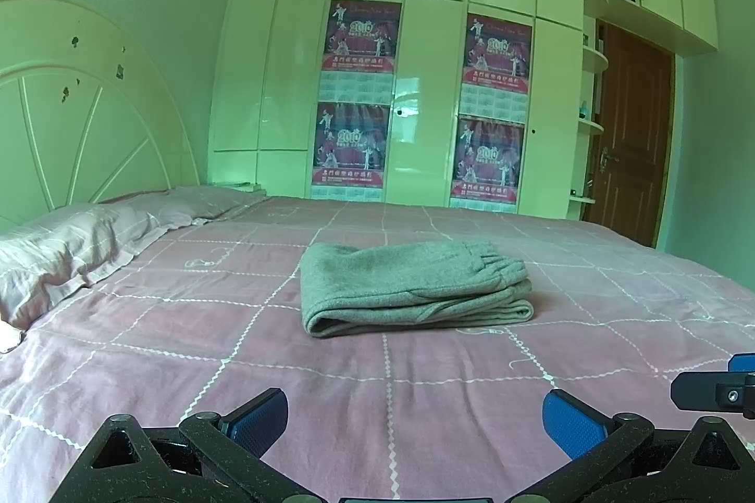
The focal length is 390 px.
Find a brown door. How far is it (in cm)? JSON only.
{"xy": [630, 147], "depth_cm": 242.4}
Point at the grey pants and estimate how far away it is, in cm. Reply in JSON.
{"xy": [415, 288], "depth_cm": 44.5}
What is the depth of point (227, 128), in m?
1.750
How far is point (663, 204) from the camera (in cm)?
262.5
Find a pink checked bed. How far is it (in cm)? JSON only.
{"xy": [157, 335], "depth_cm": 34.1}
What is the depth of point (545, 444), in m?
0.253
